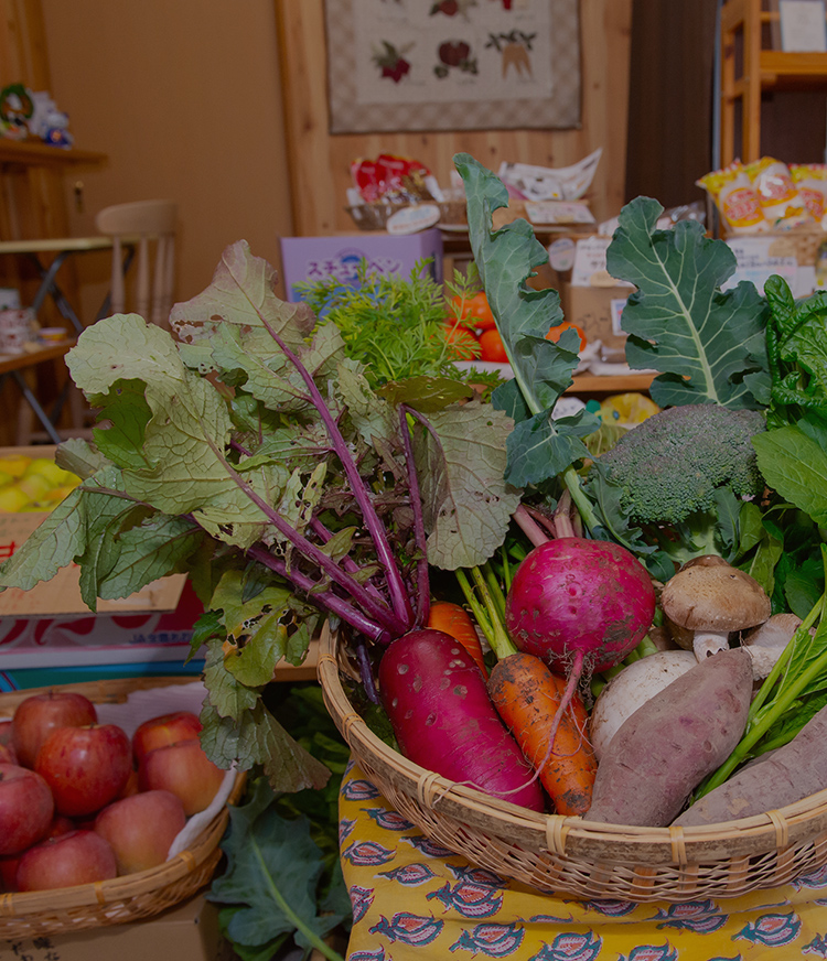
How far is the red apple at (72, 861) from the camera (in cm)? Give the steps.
Edges: (16, 873), (114, 856)
Real span: about 12.5 cm
Span in the image = sqrt((114 - 16)^2 + (873 - 856)^2) = 99 px
Focal length: about 750 px
Depth = focal length * real span / span in the image = 750 * 12.5 / 99 = 94.7 cm
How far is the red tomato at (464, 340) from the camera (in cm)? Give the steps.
Edges: (445, 342), (478, 342)
Real span: about 4.2 cm
Span in the image = 478 - 445 = 33 px
Depth = focal length * real span / span in the image = 750 * 4.2 / 33 = 95.5 cm
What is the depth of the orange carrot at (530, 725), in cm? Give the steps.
Edges: (500, 659), (588, 810)
Real span: about 15.7 cm
Span in the image = sqrt((588 - 500)^2 + (810 - 659)^2) = 175 px
Depth = focal length * real span / span in the image = 750 * 15.7 / 175 = 67.3 cm
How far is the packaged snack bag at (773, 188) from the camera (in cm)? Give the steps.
Edges: (761, 158), (792, 227)
Real span: about 15.2 cm
Span in the image = sqrt((792 - 761)^2 + (227 - 158)^2) = 76 px
Depth = focal length * real span / span in the image = 750 * 15.2 / 76 = 150.0 cm
